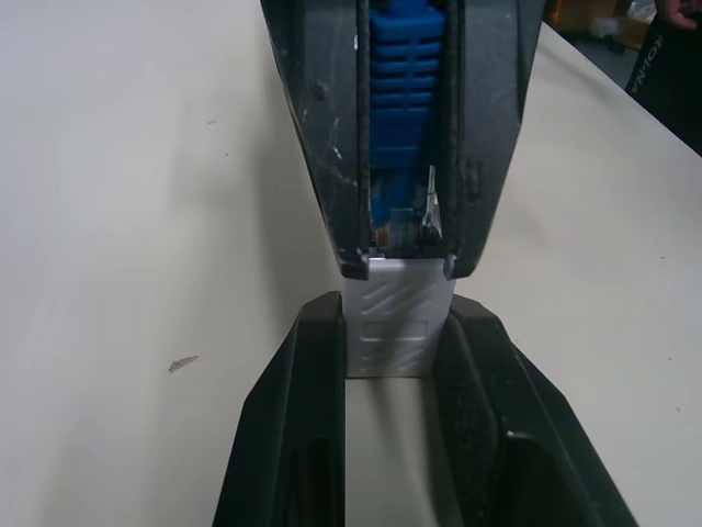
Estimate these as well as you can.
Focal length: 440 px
closest to lens, pixel column 411, row 502 or pixel column 167, row 217 - pixel column 411, row 502
viewer distance to pixel column 255, row 167 - 15.8 centimeters
the white coupler @ column 395, row 321 depth estimate - 7.9 centimeters
pixel column 482, row 143/pixel column 385, row 374 farther from lens - pixel column 385, row 374
the white coupler @ column 395, row 321 → pixel column 482, row 143 length - 3.5 centimeters
pixel column 386, row 90 depth from viewpoint - 6.4 centimeters
